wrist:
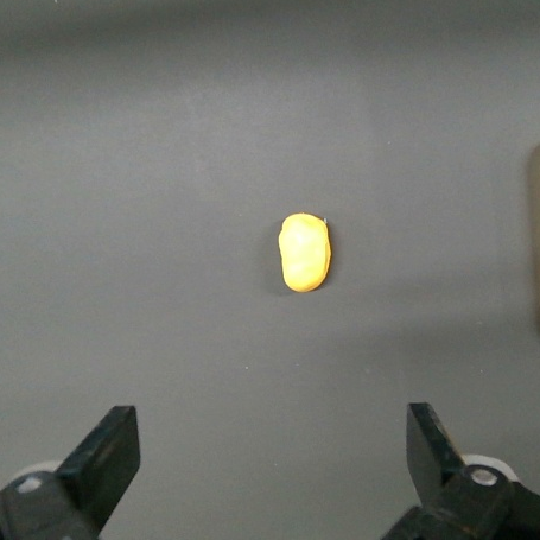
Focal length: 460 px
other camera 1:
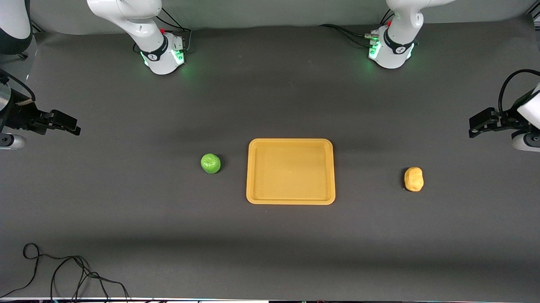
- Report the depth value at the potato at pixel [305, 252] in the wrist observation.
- That's 535 mm.
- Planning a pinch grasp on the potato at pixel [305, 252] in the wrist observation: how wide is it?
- 62 mm, roughly.
